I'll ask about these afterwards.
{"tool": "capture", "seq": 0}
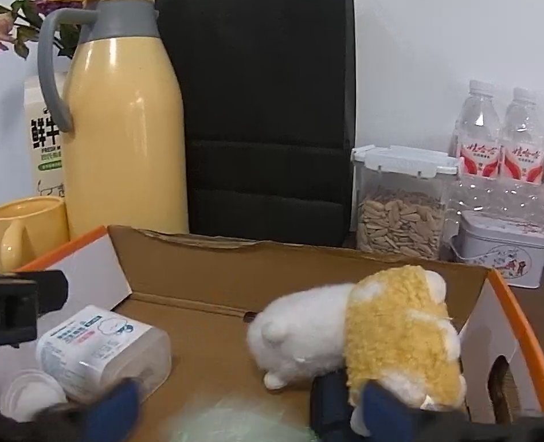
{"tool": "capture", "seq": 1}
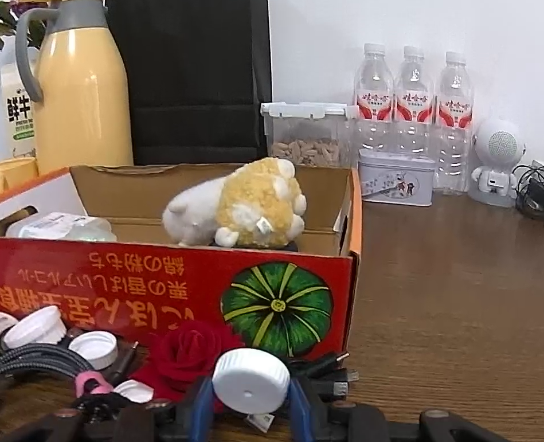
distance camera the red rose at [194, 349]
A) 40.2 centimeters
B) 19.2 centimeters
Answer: B
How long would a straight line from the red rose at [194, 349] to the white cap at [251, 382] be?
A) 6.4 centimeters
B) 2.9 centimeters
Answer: A
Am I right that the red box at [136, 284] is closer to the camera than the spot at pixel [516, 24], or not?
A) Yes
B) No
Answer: A
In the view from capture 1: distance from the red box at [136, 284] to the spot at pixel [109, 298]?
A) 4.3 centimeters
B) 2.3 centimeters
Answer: B
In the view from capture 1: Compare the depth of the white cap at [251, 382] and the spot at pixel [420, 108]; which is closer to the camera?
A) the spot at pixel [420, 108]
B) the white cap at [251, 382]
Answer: B
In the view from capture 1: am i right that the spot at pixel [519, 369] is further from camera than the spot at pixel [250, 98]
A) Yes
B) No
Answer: B
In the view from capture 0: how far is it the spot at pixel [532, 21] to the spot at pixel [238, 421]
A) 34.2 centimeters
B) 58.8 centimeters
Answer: B
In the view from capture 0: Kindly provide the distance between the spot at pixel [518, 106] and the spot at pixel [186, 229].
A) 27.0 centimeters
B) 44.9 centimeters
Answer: B
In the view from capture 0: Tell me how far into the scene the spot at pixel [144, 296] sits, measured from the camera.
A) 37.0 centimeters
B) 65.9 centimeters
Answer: A
